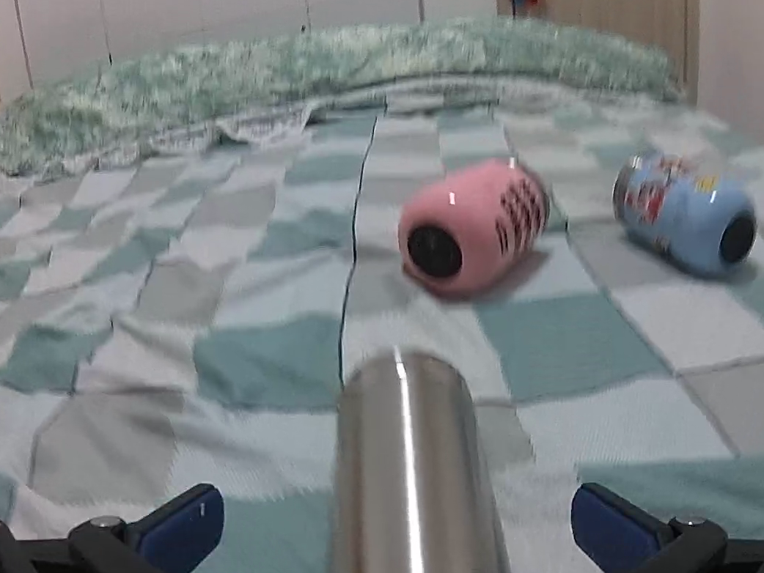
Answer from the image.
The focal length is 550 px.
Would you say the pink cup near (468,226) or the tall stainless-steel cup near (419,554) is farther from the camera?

the pink cup

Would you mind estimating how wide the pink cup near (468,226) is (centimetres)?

around 8.0cm

